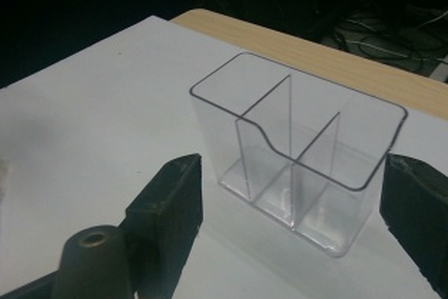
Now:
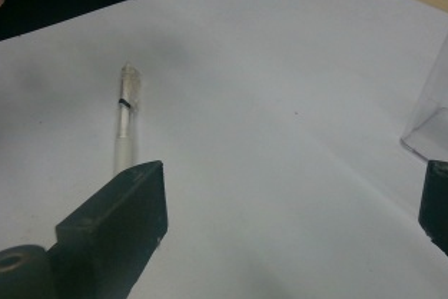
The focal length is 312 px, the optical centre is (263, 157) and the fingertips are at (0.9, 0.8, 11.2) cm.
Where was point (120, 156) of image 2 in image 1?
out of view
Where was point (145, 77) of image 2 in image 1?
[11, 163]
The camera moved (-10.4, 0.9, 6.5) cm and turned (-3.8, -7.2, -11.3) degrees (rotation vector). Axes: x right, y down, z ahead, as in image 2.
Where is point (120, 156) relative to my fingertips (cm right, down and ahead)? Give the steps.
Same point in image 1: out of view, so can't triangulate
Depth by eye ≈ 21.7 cm
Right of the camera = (x - centre x) × depth / focal length = (120 - 263) × 21.7 / 312 = -9.9 cm
Down from the camera = (y - centre y) × depth / focal length = (156 - 157) × 21.7 / 312 = -0.1 cm
Offset = (right, down, depth) - fingertips = (-9.9, -0.1, 21.7) - (0.9, 0.8, 11.2) = (-10.8, -0.9, 10.5) cm
Between the fingers? no
